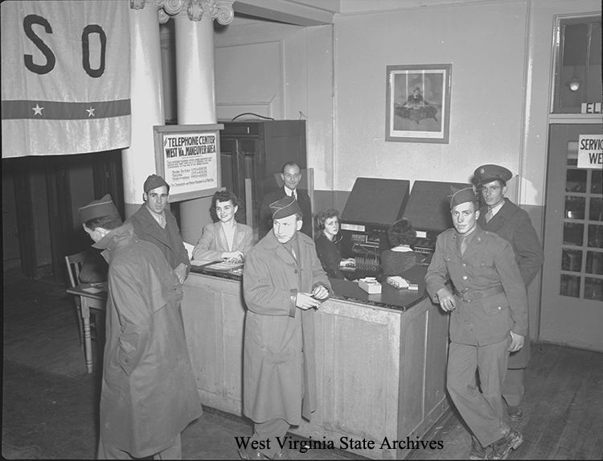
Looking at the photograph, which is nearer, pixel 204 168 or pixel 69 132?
pixel 69 132

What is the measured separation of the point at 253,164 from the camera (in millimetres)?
7527

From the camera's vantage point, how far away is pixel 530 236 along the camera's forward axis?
499cm

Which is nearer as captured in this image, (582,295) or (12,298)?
(582,295)

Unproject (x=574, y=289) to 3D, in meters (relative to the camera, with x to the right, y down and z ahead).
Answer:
(3.07, 0.66, 6.84)

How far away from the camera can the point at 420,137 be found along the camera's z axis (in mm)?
7473

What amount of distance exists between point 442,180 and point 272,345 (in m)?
4.10

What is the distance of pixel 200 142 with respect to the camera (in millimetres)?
6211

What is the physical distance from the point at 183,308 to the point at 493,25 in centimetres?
463

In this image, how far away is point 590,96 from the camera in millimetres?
6500

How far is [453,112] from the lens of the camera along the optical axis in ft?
23.7

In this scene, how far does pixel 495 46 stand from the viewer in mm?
6844

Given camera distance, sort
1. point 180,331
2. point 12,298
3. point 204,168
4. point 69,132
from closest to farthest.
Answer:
point 180,331, point 69,132, point 204,168, point 12,298

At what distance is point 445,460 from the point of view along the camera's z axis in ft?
14.5

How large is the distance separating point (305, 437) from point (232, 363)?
84 centimetres

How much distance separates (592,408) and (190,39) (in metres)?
5.14

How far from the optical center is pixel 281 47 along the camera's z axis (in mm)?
8414

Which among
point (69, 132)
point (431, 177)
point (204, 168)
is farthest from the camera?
point (431, 177)

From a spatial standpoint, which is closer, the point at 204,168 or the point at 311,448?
the point at 311,448

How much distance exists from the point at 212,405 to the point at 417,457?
5.87 feet

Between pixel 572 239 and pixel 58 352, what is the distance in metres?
5.93

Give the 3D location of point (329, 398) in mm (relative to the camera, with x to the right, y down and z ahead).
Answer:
(209, 1263, 4562)

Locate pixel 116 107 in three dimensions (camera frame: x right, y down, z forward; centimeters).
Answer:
(-163, -108, 535)
